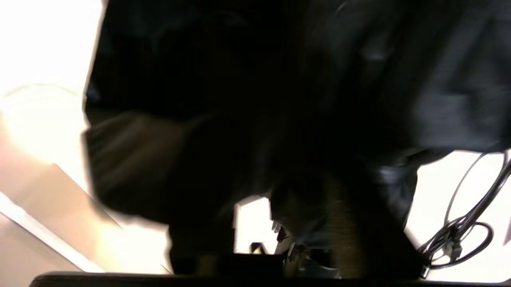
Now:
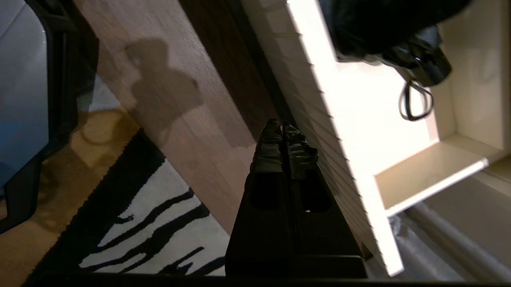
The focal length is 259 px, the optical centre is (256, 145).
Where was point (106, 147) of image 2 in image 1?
out of view
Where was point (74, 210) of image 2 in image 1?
out of view
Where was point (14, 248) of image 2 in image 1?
out of view
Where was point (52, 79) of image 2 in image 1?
out of view
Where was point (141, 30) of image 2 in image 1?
out of view
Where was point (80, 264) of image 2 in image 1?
out of view
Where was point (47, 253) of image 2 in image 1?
out of view
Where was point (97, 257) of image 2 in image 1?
out of view
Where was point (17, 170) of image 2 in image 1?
out of view
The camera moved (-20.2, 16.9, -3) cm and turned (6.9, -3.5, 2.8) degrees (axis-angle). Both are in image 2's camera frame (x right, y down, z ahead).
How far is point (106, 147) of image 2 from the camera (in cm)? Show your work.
Match in image 1: out of view, so can't triangulate
Estimated depth: about 58.4 cm
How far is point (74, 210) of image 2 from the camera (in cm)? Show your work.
Match in image 1: out of view, so can't triangulate
Estimated depth: about 62.4 cm
